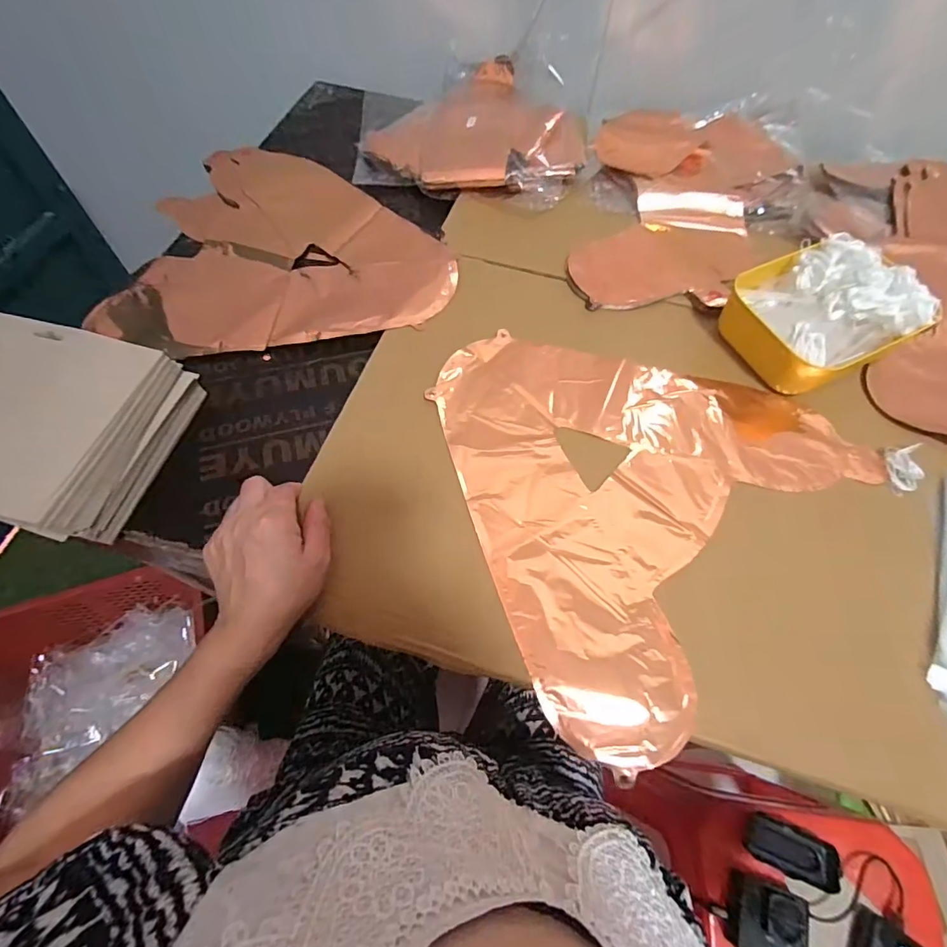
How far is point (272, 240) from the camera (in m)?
0.572
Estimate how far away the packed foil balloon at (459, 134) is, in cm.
67.7
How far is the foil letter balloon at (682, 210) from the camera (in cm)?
61.4
